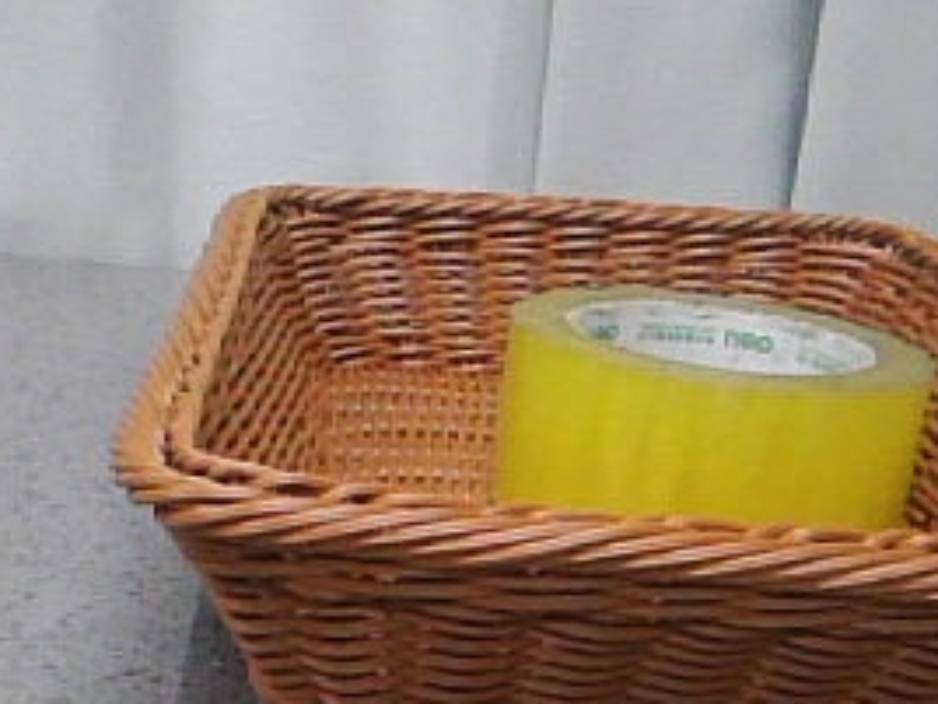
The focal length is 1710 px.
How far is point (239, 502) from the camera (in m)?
0.29
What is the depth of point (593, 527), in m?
0.29
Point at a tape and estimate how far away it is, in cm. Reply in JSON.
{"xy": [649, 404], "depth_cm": 40.7}
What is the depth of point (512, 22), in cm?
73.6
